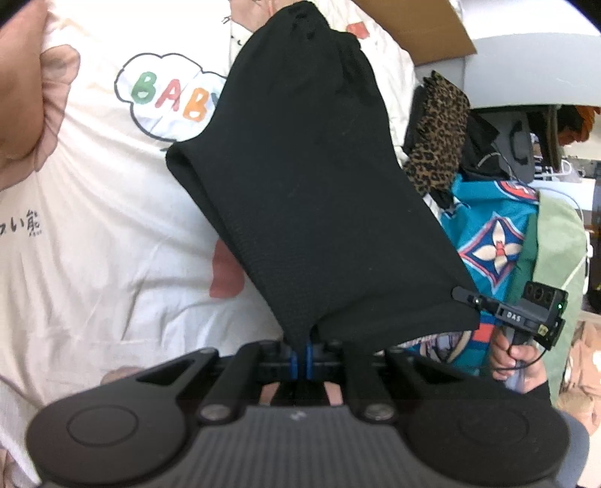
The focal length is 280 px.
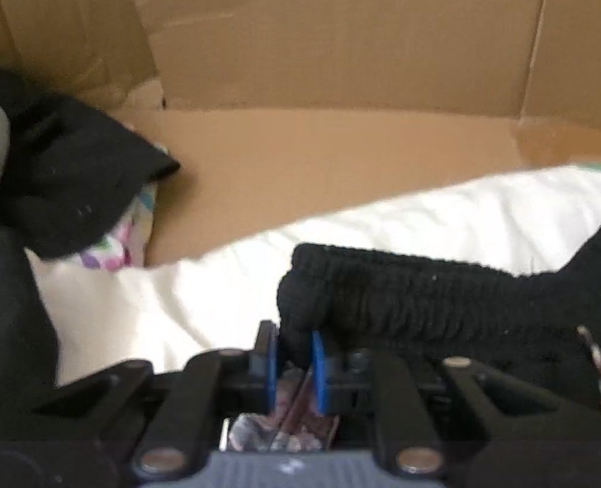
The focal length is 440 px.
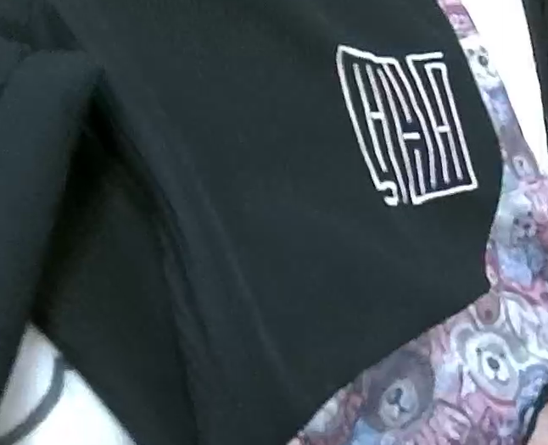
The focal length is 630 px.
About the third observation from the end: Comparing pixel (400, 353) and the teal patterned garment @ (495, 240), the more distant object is the teal patterned garment @ (495, 240).
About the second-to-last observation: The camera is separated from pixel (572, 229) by one hundred ninety-five millimetres.
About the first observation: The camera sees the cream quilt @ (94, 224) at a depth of two hundred twenty-nine millimetres.
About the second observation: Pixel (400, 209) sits two hundred eighteen millimetres from the camera.
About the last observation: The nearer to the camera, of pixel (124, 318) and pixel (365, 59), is pixel (124, 318).
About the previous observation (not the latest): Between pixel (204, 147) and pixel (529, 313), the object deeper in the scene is pixel (204, 147).
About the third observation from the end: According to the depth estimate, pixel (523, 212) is four hundred eighty-four millimetres from the camera.
